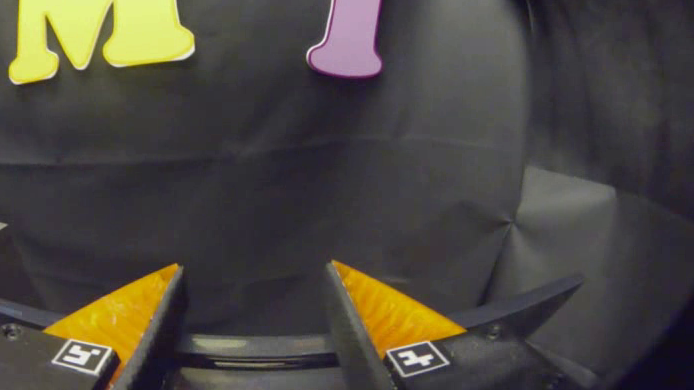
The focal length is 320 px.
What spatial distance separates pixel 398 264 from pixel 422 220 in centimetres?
12.2

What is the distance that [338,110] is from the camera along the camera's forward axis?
513 mm

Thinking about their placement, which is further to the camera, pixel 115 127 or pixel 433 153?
pixel 433 153

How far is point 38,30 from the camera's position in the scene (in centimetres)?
25.7

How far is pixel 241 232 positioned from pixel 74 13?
0.529 m

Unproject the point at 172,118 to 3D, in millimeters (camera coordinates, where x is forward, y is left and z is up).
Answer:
(428, 265, 131)

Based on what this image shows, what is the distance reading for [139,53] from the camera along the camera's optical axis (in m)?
0.347

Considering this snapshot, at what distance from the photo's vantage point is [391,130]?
555mm

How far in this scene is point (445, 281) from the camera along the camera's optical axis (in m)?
0.672

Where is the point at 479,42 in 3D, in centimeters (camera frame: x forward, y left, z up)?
(48.2, -25.9, 28.9)

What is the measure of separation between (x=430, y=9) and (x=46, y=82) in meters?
0.677

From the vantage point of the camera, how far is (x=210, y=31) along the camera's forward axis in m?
0.374

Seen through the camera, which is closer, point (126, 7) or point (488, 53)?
point (126, 7)

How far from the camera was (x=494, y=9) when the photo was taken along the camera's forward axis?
0.447 m

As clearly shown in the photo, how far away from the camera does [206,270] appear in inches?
23.30

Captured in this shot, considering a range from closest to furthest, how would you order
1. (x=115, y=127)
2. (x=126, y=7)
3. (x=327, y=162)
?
1. (x=126, y=7)
2. (x=115, y=127)
3. (x=327, y=162)

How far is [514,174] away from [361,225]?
32.6 cm

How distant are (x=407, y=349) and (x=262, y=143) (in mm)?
467

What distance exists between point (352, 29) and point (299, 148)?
240 mm

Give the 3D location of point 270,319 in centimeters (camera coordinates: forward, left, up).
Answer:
(69.8, 15.9, -34.5)

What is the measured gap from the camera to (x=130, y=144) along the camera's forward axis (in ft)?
1.397

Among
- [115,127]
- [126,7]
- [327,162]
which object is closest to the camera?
[126,7]
